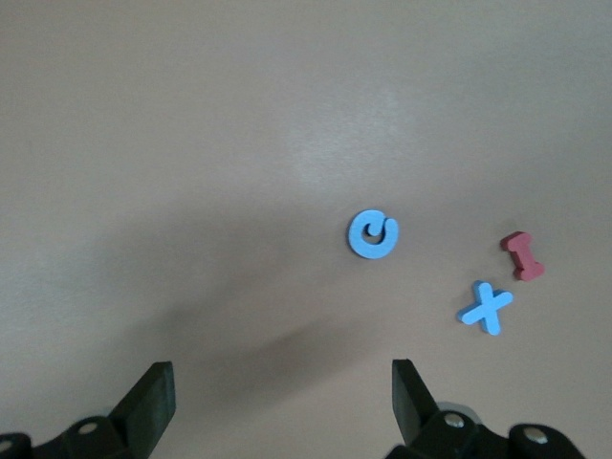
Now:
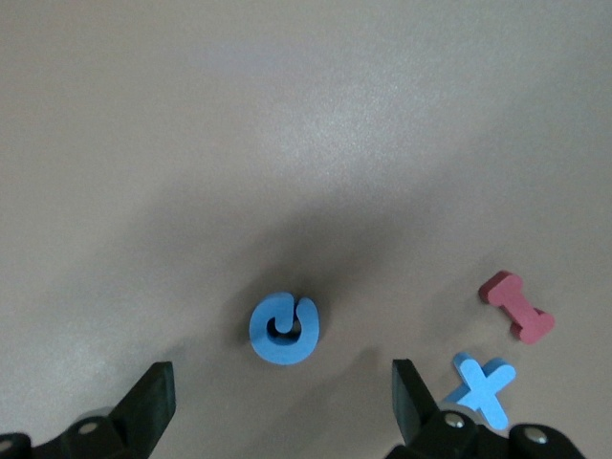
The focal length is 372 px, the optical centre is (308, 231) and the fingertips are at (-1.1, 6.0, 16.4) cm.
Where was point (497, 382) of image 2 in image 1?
[499, 302]
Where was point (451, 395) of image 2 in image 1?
[467, 307]
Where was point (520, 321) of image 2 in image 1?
[523, 265]
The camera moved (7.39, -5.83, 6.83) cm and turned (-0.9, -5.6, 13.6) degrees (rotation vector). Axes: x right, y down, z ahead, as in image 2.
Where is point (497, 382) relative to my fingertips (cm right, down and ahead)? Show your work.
Same point in image 1: (499, 302)
Lens distortion: small
Without the rotation = (499, 302) rotated by (0.9, 5.6, -13.6) degrees = (558, 246)
Disparity in y = 246 - 382 = -136 px
Pixels from centre = 246 - 231 = 15 px
Depth = (focal length * move down - pixels from centre * move ahead) / disparity = (372 * (-5.83) - 15 * 6.83) / (-136) = (-2168.76 - 102.45) / (-136) = -2271.21 / (-136) = 16.7 cm
Right of the camera ~ 8.6 cm
Down from the camera ~ 6.9 cm
Offset = (right, down, depth) - fingertips = (8.6, 6.9, 16.7) - (-1.1, 6.0, 16.4) = (9.7, 0.9, 0.3) cm
If I closed now, would that point be between the fingertips? no
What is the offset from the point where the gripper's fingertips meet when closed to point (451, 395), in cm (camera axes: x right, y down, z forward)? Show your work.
Same point in image 1: (467, 307)
Lens distortion: small
Without the rotation = (467, 307) rotated by (0.9, 5.6, -13.6) degrees = (525, 259)
Disparity in y = 259 - 395 = -136 px
Pixels from centre = 259 - 231 = 28 px
Depth = (focal length * move down - pixels from centre * move ahead) / disparity = (372 * (-5.83) - 28 * 6.83) / (-136) = (-2168.76 - 191.24) / (-136) = -2360 / (-136) = 17.4 cm
Right of the camera ~ 6.8 cm
Down from the camera ~ 7.8 cm
Offset = (right, down, depth) - fingertips = (6.8, 7.8, 17.4) - (-1.1, 6.0, 16.4) = (7.9, 1.8, 1.0) cm
If I closed now, would that point be between the fingertips? no
